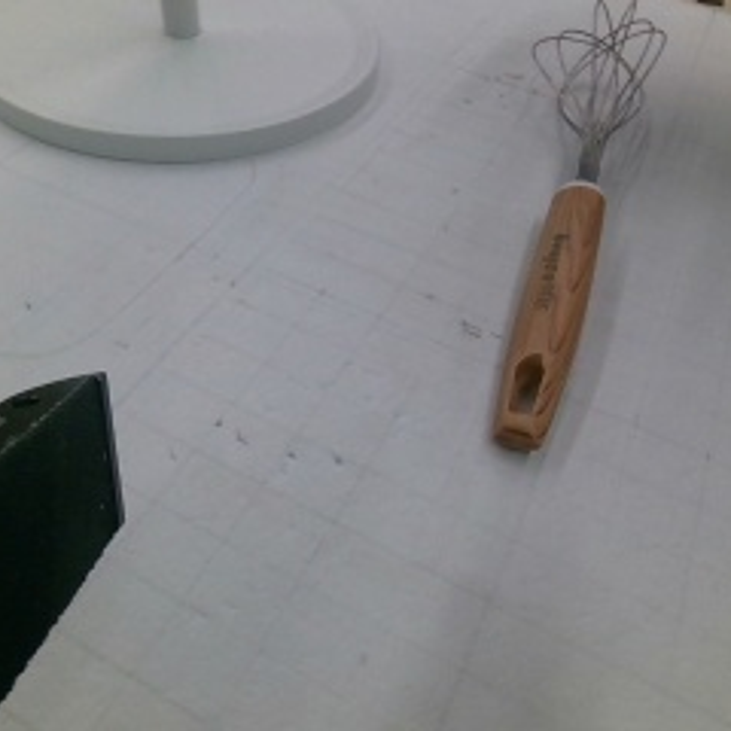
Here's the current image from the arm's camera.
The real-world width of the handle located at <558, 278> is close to 2 centimetres.
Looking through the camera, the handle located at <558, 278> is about 23 centimetres away.
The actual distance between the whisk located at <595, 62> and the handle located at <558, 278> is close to 24 centimetres.
